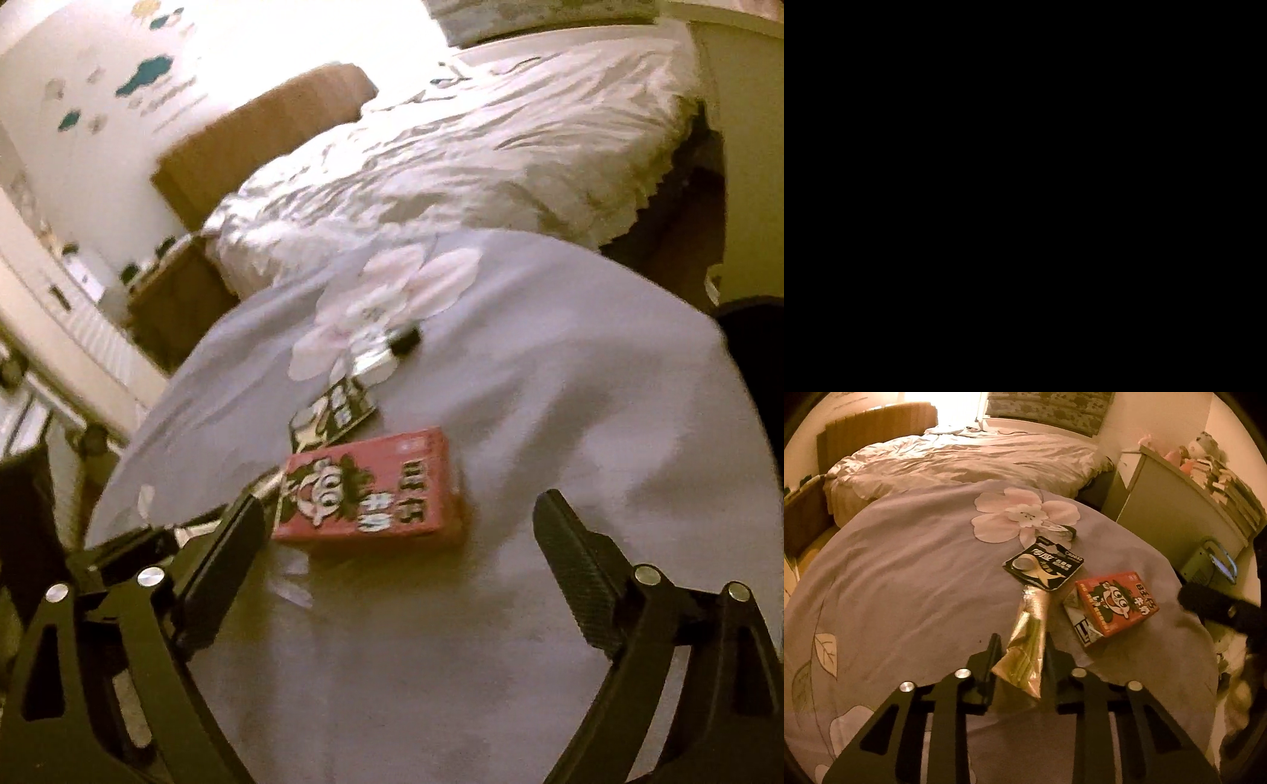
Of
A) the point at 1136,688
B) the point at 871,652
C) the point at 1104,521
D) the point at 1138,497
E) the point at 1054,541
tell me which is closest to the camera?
the point at 1136,688

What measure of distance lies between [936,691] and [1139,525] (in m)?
0.72

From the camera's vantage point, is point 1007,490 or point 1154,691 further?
point 1007,490

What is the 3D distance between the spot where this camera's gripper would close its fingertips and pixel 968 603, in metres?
0.05

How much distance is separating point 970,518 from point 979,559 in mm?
75

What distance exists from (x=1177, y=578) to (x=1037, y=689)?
28.3 cm

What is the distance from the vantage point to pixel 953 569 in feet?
0.53

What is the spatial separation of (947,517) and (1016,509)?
0.10 m

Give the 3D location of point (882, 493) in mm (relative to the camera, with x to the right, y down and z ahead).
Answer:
(-433, -311, 391)

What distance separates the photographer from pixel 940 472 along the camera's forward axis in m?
0.54

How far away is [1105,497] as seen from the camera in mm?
1445

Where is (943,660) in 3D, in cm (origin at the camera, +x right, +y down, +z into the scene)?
(-5.3, 4.5, 11.3)

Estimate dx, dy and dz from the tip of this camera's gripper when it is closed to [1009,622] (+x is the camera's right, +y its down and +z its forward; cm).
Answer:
(-0.9, -1.4, 0.9)

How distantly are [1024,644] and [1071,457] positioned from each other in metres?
1.32

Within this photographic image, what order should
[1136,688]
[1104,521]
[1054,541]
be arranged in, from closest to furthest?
[1136,688] → [1054,541] → [1104,521]

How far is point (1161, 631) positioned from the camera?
16.3 cm

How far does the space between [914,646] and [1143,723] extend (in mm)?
138

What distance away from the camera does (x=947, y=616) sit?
0.13 m

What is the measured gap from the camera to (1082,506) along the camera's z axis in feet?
0.96

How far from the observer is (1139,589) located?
0.15m

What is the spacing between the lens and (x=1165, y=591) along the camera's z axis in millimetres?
195

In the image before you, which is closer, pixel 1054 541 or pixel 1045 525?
pixel 1054 541

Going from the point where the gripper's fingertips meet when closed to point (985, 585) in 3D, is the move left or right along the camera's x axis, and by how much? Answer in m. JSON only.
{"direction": "left", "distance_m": 0.030}

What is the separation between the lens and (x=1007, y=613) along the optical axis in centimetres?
14.3

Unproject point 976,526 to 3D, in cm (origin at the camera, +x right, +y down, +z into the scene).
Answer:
(-5.3, -7.9, 20.4)

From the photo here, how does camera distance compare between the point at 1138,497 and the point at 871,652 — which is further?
the point at 1138,497

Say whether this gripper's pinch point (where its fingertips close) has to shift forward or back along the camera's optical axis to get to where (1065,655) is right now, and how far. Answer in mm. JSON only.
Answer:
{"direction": "back", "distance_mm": 34}
